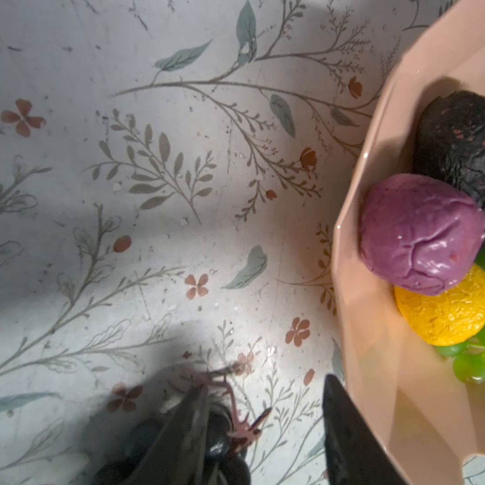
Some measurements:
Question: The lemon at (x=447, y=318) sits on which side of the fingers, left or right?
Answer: right

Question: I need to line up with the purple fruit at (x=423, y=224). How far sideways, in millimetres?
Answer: 71 mm right

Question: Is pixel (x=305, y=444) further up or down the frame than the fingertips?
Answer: down

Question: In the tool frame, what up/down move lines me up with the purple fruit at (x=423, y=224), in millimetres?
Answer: 27 mm up

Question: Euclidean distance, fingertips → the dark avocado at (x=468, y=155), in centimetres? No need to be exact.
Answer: approx. 15 cm

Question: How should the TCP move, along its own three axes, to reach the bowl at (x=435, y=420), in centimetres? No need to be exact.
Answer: 10 cm right, 8 cm down, 4 cm forward

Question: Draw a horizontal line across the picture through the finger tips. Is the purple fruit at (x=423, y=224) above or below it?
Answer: above

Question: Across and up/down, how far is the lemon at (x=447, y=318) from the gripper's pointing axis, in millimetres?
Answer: 103 mm right, 32 mm down

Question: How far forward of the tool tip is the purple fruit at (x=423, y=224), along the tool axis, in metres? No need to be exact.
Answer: approx. 0.06 m

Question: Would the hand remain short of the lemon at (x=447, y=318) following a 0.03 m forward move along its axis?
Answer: yep

